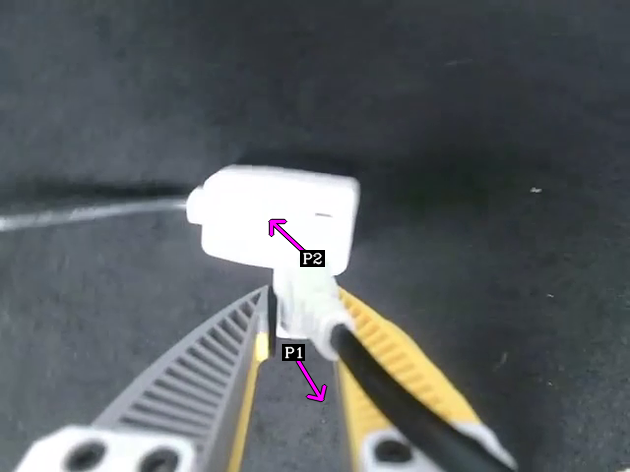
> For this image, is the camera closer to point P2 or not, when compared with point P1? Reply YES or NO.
YES
